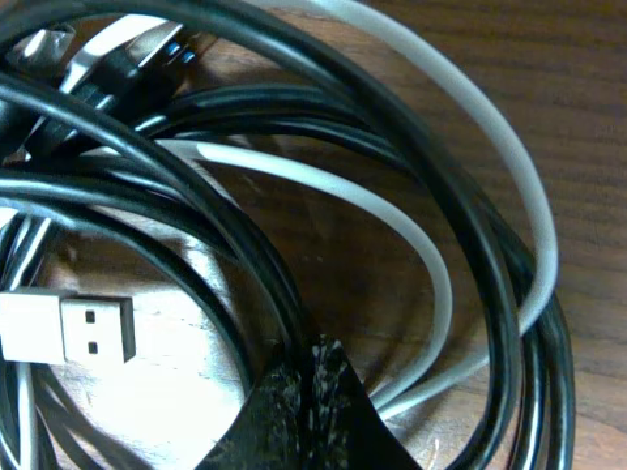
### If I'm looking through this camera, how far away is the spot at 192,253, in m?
around 0.105 metres

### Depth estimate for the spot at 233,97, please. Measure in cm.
around 9.2 centimetres

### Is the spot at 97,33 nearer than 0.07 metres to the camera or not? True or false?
false

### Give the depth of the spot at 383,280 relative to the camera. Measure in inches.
around 3.8 inches

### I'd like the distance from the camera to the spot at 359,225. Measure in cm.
around 9.7 centimetres

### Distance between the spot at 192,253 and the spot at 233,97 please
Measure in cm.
around 3.9 centimetres

